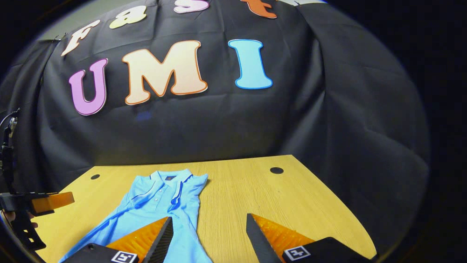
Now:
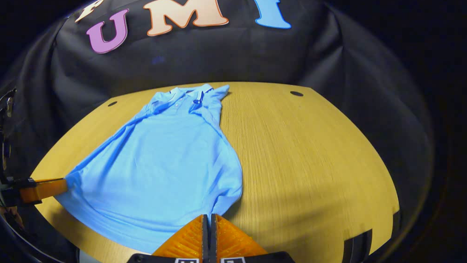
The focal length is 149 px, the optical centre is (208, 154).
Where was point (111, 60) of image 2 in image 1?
[92, 126]
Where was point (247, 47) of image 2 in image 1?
[226, 121]
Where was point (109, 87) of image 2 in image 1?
[93, 155]
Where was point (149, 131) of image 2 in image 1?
[130, 229]
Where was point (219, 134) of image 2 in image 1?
[197, 243]
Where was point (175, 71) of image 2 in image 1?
[154, 149]
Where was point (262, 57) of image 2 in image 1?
[242, 131]
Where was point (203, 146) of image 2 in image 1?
[182, 255]
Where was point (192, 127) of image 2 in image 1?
hidden
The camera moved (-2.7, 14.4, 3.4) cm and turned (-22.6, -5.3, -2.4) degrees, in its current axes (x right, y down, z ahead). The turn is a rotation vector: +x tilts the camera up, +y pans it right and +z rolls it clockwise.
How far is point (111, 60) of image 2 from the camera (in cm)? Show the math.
Same point in image 1: (92, 126)
Lens distortion: too large to triangulate
Depth by eye ≈ 46.3 cm
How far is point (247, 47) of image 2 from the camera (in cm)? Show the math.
Same point in image 1: (226, 121)
Lens distortion: too large to triangulate
Depth by eye ≈ 45.4 cm
